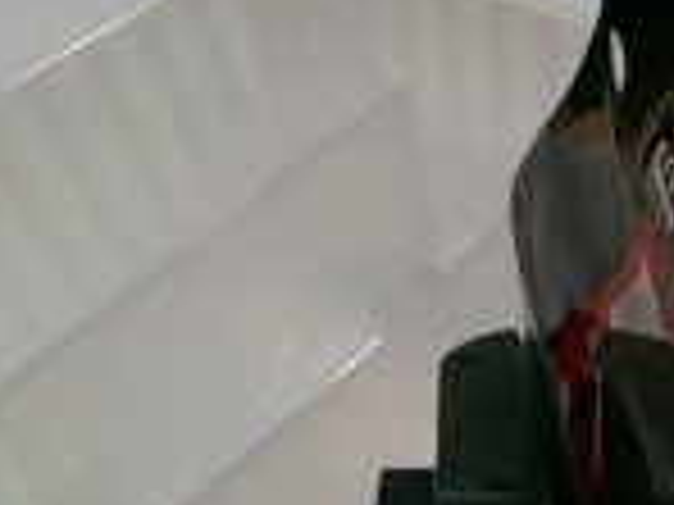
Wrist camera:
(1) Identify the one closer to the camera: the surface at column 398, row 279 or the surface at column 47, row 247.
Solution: surface at column 47, row 247
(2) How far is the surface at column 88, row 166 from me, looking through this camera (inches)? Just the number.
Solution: 9.4
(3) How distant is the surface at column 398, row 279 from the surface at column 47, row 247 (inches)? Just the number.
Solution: 3.7
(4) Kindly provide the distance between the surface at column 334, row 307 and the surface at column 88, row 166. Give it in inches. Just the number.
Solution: 2.8
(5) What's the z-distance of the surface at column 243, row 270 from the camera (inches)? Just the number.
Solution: 9.4
